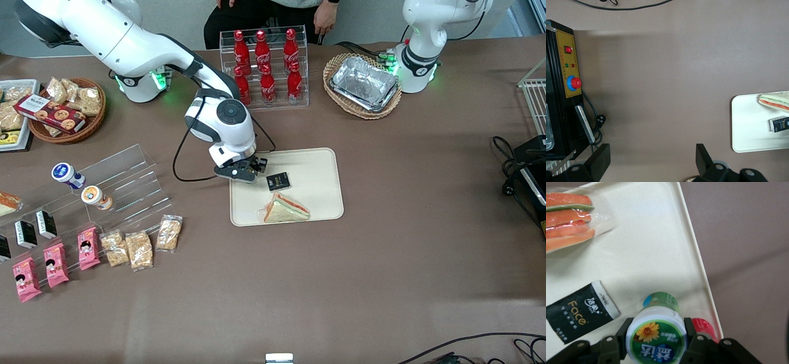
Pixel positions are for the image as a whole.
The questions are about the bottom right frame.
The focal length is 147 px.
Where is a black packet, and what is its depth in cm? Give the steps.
Location: (579, 312)
Edges: (571, 293), (591, 331)
Span in pixels = √((591 − 571)² + (331 − 293)²) = 43 px
Actual span ≈ 5.2 cm
Distance = focal length × actual span ÷ span in pixels = 147 × 5.2 ÷ 43 = 17.8 cm
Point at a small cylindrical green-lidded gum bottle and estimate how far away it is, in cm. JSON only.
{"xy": [656, 332], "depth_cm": 12.1}
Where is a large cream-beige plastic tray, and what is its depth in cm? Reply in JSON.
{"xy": [660, 250], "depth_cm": 19.5}
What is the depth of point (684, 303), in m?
0.205
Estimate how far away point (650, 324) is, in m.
0.121
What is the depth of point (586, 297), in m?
0.174
